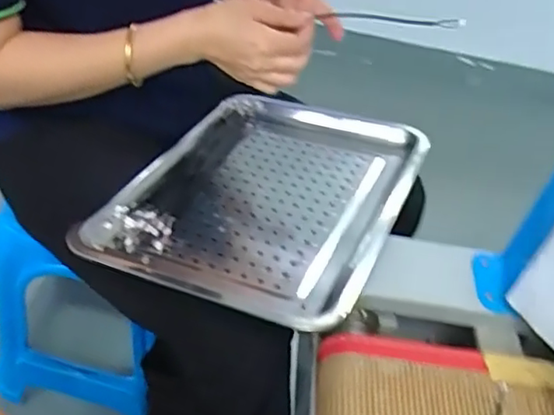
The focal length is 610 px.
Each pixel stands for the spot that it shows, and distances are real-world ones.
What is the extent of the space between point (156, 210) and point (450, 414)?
1.177 feet

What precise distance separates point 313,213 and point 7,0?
39.5cm

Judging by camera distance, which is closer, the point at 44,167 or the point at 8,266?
the point at 44,167

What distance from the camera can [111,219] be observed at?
2.146 ft

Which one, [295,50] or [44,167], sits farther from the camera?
[44,167]

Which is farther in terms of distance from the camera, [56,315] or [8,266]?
[56,315]

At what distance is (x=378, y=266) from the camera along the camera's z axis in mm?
710

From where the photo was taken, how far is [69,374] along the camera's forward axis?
101.1 cm

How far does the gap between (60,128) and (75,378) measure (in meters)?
0.473

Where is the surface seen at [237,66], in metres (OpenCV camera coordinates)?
(-0.042, -0.151, 0.655)

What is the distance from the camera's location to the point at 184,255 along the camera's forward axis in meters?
0.631

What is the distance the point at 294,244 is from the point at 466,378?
20.9 cm

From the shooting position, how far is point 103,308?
4.163 ft

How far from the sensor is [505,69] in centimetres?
203.5

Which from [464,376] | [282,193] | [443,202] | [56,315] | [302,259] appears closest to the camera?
[464,376]

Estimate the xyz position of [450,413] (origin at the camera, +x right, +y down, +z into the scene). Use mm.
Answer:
(149, 179, 537)

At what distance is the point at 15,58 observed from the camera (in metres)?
0.608

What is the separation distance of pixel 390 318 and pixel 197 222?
23.4 centimetres

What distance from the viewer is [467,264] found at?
2.214 ft

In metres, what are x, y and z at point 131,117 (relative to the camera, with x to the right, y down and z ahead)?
(-0.186, -0.115, 0.783)

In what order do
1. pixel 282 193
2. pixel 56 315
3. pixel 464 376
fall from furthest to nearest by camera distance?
1. pixel 56 315
2. pixel 282 193
3. pixel 464 376

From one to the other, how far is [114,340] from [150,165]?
2.148ft

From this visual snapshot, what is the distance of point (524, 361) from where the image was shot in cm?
59.2
